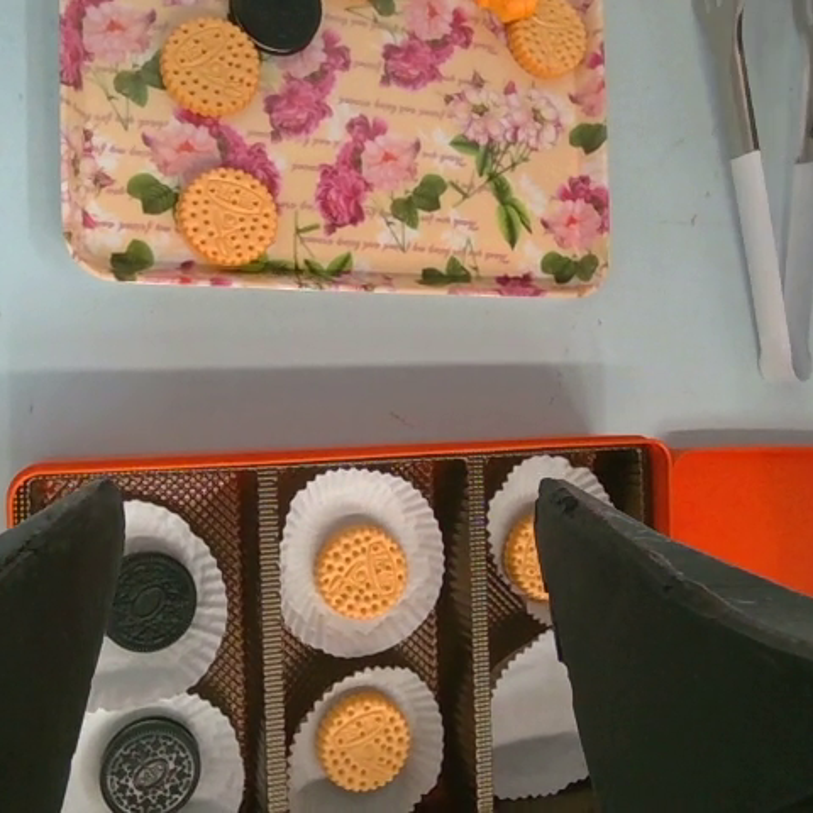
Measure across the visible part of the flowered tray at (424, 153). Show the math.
Actual span ~ 29.7 cm
Edge pixels: (63, 148), (607, 148)
Span in pixels = 607 - 63 = 544 px
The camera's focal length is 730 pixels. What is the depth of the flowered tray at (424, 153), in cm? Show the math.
Distance = focal length * actual span / span in pixels = 730 * 29.7 / 544 = 39.9 cm
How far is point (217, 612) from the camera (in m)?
0.350
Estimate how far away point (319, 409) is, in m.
0.382
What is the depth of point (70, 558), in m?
0.119
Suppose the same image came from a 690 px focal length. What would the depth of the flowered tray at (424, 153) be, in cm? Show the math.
Distance = focal length * actual span / span in pixels = 690 * 29.7 / 544 = 37.7 cm
